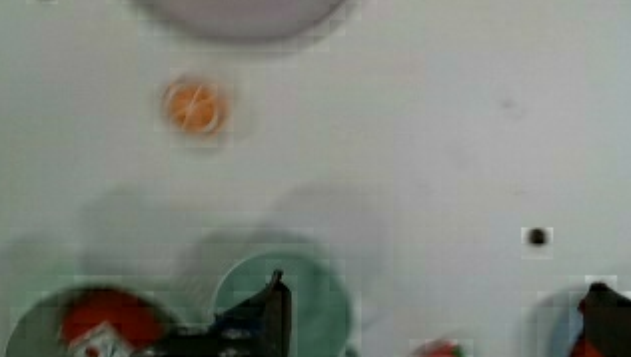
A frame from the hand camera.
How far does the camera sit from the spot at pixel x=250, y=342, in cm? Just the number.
12.0
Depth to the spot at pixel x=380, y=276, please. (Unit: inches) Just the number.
21.4
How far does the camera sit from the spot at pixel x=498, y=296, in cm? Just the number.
54.3
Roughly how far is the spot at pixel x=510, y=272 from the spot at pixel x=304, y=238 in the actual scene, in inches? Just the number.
7.3
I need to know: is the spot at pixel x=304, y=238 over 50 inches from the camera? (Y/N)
N
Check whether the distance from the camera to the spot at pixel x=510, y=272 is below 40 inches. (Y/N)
Y
